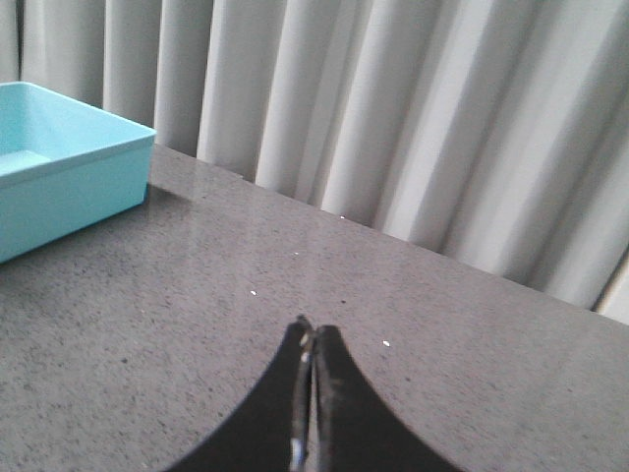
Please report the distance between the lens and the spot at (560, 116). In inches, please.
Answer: 23.3 inches
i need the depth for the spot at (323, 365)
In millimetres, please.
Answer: 90 millimetres
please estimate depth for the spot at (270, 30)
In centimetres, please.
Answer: 70.7 centimetres
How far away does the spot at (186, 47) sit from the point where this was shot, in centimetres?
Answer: 75.1 centimetres
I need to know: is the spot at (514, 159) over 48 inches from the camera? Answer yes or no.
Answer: no
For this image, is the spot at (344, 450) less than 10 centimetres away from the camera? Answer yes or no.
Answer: yes
